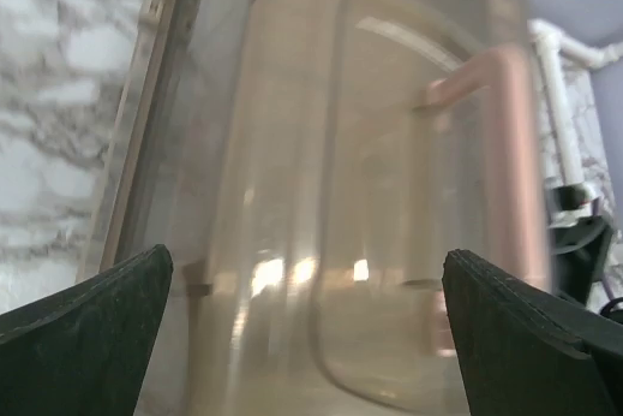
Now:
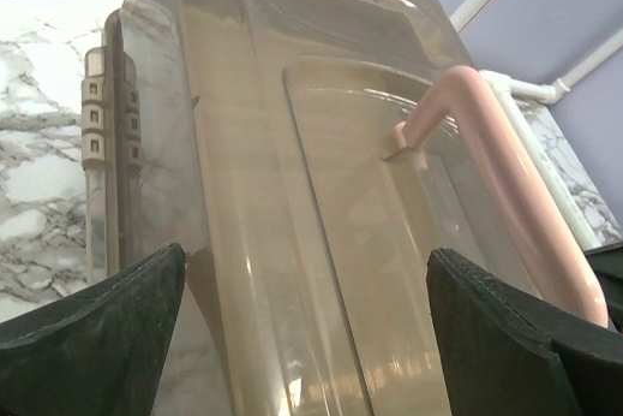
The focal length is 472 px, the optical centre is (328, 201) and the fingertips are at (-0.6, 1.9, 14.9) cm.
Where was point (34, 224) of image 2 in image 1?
[89, 92]
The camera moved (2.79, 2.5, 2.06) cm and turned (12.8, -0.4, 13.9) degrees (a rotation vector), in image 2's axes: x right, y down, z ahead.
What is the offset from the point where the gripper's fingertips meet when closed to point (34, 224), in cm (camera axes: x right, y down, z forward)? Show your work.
In image 1: (89, 92)
Lens distortion: small
With the camera's turn undone = (89, 92) rotated by (-12.8, 0.4, -13.9) degrees = (90, 257)
Shift in x = 90 - 34 = 56 px
Pixels from centre = 90 - 328 = -238 px
Depth = (focal length * move right - pixels from centre * move ahead) / shift = (472 * 2.79 - (-238) * 2.06) / 56 = (1316.88 - (-490.28)) / 56 = 1807.16 / 56 = 32.3 cm
Right of the camera: about -20.4 cm
Down from the camera: about 1.6 cm
From the fingertips = (right, down, depth) - fingertips = (-20.4, 1.6, 32.3) - (-0.6, 1.9, 14.9) = (-19.8, -0.3, 17.4) cm
Between the fingers? no
